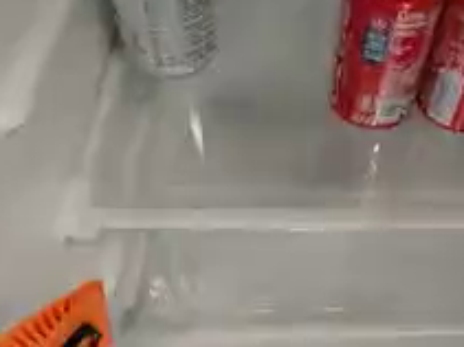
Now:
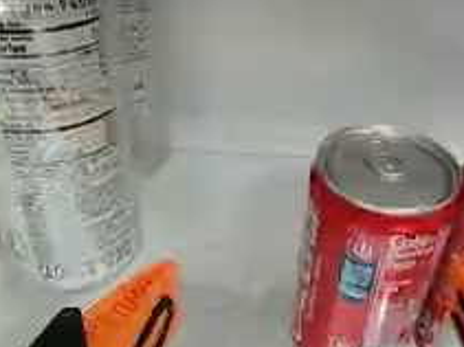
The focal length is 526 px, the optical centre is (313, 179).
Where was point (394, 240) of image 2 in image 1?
[401, 14]
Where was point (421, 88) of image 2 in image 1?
out of view
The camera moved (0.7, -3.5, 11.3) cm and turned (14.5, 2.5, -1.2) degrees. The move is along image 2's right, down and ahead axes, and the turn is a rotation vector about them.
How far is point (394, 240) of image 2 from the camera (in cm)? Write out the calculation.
In image 1: (401, 14)
Lens distortion: small
Corrected for the turn = (401, 14) rotated by (-14.5, -2.5, 1.2) degrees = (376, 154)
Parallax in y = 154 - 240 = -86 px
Pixels from centre = 154 - 179 = -25 px
Depth = (focal length * move down - pixels from centre * move ahead) / parallax = (526 * (-3.5) - (-25) * 11.3) / (-86) = (-1841 - (-282.5)) / (-86) = -1558.5 / (-86) = 18.1 cm
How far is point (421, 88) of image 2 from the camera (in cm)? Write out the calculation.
In image 1: out of view, so can't triangulate
Depth by eye ≈ 36.8 cm
